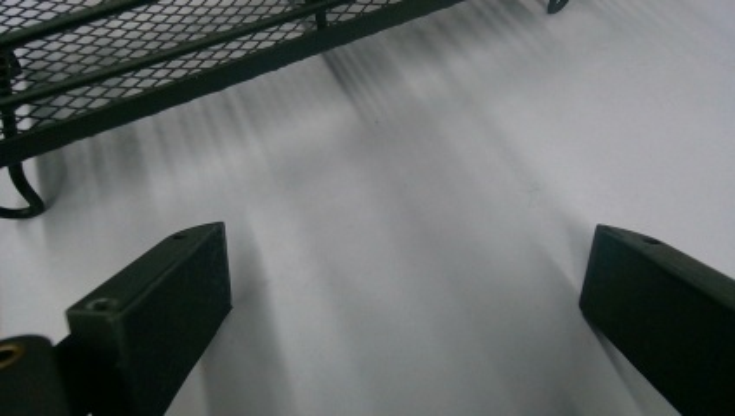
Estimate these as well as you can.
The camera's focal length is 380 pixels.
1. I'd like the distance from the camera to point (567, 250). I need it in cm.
10.4 cm
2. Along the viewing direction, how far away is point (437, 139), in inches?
4.7 in
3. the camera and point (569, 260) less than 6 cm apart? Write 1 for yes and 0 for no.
0
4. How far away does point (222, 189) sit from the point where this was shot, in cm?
11.4 cm
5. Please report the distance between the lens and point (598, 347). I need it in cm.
9.2 cm
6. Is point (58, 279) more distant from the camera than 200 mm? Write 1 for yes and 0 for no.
0
